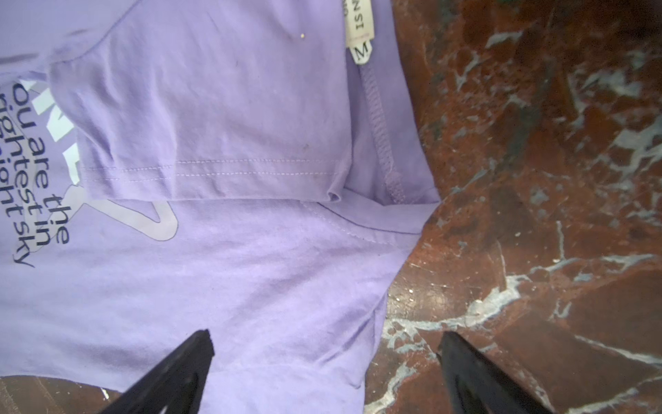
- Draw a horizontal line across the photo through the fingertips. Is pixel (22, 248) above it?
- yes
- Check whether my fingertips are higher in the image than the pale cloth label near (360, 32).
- no
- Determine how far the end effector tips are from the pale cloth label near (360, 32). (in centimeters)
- 13.5 cm
